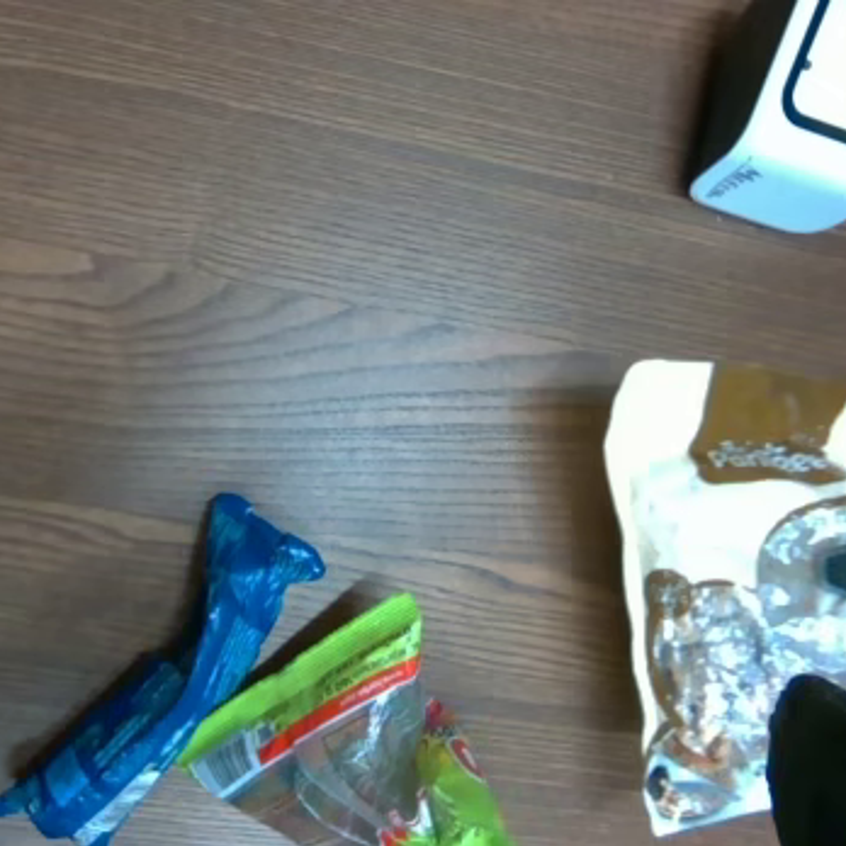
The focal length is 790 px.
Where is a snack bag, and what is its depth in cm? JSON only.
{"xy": [329, 752], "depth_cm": 34.5}
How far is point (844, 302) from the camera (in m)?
0.460
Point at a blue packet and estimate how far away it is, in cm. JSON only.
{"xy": [86, 786], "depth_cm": 34.1}
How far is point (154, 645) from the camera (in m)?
0.386
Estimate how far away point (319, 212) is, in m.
0.406
